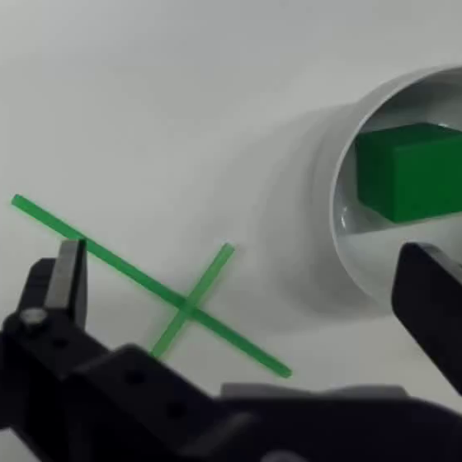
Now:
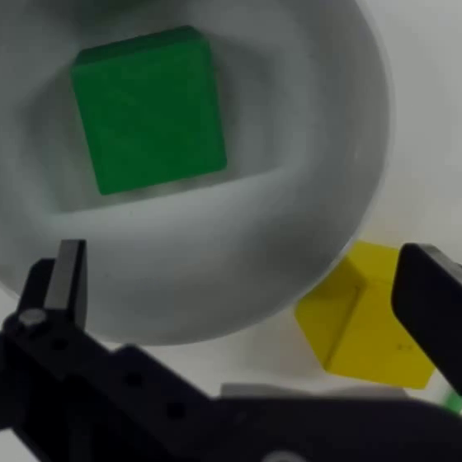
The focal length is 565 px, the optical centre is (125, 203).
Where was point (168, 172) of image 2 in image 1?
[439, 211]
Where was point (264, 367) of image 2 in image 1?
hidden
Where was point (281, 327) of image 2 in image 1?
hidden
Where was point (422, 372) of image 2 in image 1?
out of view
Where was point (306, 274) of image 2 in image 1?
out of view
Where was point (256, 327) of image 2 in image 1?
hidden
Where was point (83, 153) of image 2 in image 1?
[349, 199]
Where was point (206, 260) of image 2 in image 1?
hidden
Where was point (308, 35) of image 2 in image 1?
out of view
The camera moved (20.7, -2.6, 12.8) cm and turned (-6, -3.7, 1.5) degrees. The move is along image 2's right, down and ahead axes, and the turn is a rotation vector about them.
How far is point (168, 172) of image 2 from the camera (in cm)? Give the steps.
Match in image 1: (439, 211)
Lens distortion: small
With the camera's turn undone = (439, 211) rotated by (6, 3.7, -1.5) degrees = (490, 142)
Shift in x = 490 - 168 = 322 px
Pixels from centre = 490 - 125 = 365 px
Depth = (focal length × move right - pixels from centre × move ahead) / shift = (565 × 20.7 - 365 × 12.8) / 322 = (11695.5 - 4672) / 322 = 7023.5 / 322 = 21.8 cm
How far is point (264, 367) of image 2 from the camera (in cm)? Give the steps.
Match in image 1: hidden, so can't triangulate
Depth by eye ≈ 31.9 cm
